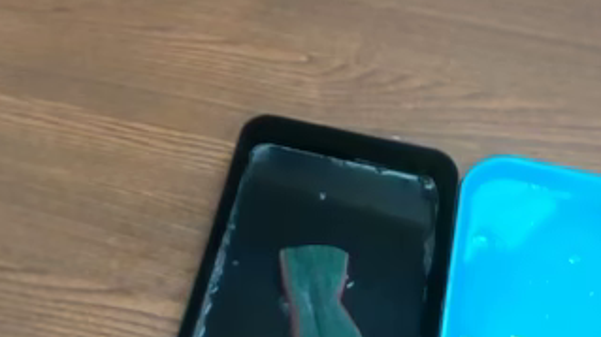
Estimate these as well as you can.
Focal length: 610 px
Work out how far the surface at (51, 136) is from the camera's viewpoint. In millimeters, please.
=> ~551 mm
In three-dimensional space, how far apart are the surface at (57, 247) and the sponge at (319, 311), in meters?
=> ~0.222 m
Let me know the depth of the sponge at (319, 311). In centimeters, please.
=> ~46.9 cm
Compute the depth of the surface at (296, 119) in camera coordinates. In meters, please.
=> ~0.524 m
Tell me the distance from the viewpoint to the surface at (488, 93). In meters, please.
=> ~0.615 m
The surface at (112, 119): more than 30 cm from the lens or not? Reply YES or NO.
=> YES
